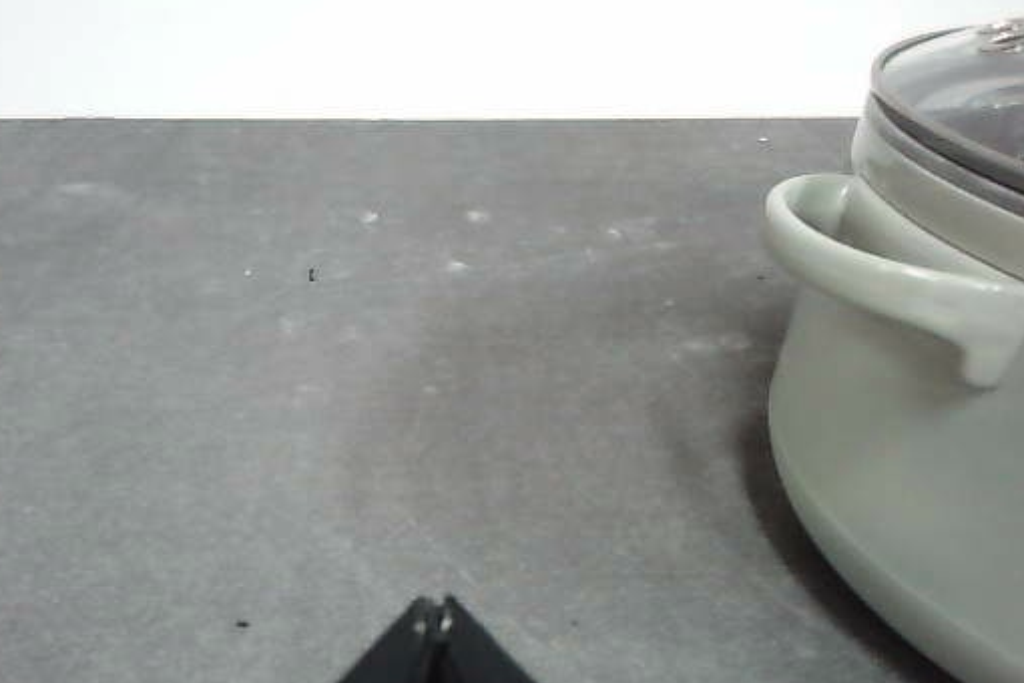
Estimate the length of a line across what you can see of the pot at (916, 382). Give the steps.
True size ≈ 17.6 cm
Opposite edges: (913, 41), (913, 643)
Apparent size = 643 - 41 = 602 px
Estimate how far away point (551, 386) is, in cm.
38.8
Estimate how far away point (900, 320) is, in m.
0.20
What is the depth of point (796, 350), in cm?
28.3
